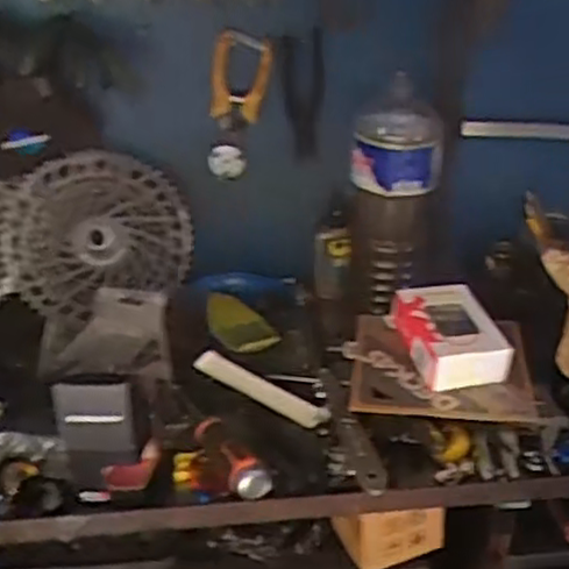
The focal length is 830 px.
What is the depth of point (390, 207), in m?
0.929
